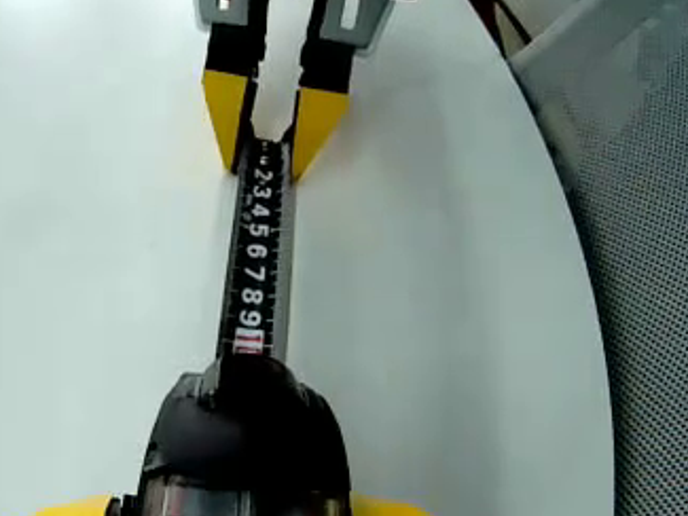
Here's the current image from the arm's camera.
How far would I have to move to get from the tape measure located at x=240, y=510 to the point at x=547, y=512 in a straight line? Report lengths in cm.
16.7 cm
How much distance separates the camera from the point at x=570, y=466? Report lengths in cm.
18.1 cm
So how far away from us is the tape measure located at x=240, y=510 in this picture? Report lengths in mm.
67 mm
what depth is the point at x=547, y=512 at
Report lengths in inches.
6.6 in
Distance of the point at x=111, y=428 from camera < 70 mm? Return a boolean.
False
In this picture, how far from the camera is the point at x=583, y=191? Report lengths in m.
0.299 m
